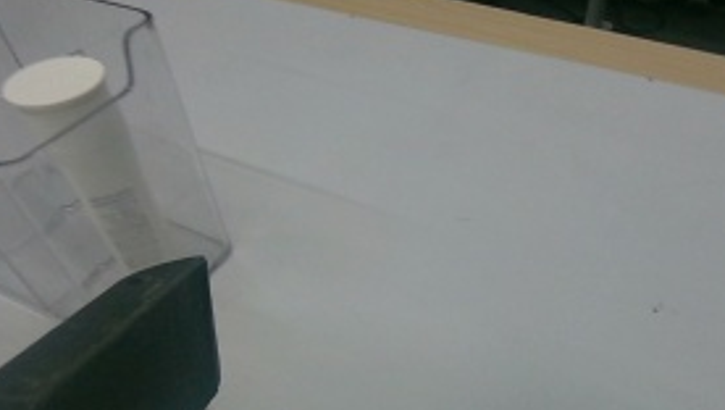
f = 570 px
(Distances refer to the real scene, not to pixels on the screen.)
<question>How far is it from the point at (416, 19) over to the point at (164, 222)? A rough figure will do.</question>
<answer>29 cm</answer>
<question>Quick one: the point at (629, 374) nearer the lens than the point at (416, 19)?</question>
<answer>yes</answer>
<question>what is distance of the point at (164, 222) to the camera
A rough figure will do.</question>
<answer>21 cm</answer>
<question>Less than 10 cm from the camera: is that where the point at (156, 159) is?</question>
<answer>no</answer>
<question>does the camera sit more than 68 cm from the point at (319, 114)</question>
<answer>no</answer>
